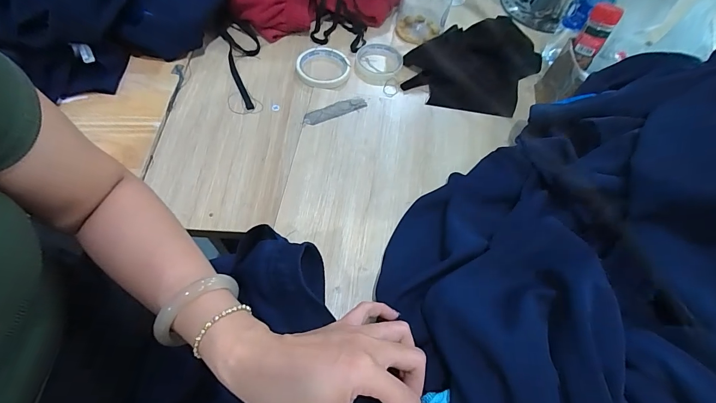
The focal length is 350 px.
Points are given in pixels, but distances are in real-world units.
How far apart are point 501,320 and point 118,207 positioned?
35.1 cm

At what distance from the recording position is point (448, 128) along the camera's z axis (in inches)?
20.12

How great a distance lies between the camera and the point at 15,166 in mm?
229

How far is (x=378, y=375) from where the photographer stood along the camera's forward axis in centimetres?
23.6

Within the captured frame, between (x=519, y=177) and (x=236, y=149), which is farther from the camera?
(x=236, y=149)

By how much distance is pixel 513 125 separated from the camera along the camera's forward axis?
0.527m

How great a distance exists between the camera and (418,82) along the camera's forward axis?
62.3cm

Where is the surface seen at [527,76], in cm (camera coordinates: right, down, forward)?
(31.9, -23.6, 65.5)

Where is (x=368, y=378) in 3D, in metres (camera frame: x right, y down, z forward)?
(0.007, 0.118, 0.232)

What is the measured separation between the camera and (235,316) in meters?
0.267

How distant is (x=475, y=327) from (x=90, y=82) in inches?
24.97

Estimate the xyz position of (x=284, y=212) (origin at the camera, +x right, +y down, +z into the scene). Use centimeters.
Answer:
(-9.3, 1.3, 43.8)

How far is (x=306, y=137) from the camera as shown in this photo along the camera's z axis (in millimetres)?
500

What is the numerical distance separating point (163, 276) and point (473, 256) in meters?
0.295

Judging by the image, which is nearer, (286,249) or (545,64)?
(286,249)

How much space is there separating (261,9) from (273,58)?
0.086 meters

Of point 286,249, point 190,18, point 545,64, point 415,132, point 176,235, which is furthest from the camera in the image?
point 545,64

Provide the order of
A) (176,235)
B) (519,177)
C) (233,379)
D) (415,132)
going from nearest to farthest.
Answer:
1. (233,379)
2. (176,235)
3. (519,177)
4. (415,132)

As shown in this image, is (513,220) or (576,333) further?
(513,220)

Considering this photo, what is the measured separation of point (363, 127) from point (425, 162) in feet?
0.343

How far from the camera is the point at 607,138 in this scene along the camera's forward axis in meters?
0.380

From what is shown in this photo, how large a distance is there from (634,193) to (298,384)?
0.352 m

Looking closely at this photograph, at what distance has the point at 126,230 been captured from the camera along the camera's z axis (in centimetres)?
29.3
